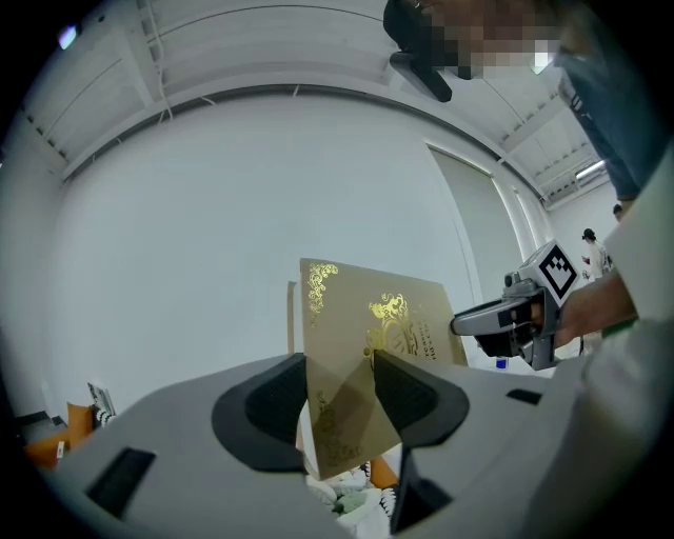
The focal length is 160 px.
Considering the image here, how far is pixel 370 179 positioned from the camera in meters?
0.71

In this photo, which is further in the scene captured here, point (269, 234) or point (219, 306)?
point (269, 234)

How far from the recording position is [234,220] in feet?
1.77

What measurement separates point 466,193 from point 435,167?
45.2 centimetres

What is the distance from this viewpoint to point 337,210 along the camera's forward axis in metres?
0.63

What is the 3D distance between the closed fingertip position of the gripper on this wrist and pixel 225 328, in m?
0.53

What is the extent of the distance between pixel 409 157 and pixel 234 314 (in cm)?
123.5

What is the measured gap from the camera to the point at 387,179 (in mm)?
735

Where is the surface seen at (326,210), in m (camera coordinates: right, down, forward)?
(-0.049, -0.252, 0.623)

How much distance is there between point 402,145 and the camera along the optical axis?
86.1 cm

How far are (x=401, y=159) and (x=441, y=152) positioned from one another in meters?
0.92

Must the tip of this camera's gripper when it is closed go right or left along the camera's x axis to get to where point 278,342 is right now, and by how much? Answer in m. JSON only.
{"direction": "left", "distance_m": 0.205}

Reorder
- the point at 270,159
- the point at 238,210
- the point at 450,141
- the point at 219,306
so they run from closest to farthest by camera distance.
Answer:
1. the point at 219,306
2. the point at 238,210
3. the point at 270,159
4. the point at 450,141

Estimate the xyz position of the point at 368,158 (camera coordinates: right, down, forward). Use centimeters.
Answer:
(15.7, -61.6, 75.0)

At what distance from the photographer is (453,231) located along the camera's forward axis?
755mm

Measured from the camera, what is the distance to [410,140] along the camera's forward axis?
90.5 centimetres

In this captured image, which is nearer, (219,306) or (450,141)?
(219,306)

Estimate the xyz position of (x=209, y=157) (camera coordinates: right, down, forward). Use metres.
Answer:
(-0.670, -0.592, 0.577)

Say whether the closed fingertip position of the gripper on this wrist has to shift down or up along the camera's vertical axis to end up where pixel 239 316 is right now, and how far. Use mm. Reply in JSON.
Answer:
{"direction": "down", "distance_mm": 95}

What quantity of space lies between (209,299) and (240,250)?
20.8cm

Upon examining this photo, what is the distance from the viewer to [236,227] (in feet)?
1.75

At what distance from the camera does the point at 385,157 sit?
2.577 feet

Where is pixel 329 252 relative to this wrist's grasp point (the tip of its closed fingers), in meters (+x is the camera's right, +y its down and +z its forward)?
(-0.045, -0.126, 0.472)

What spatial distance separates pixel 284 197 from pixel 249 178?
0.21 metres

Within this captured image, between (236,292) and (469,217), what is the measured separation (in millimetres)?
1473

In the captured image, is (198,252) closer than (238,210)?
Yes

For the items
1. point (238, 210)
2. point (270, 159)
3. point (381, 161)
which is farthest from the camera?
point (381, 161)
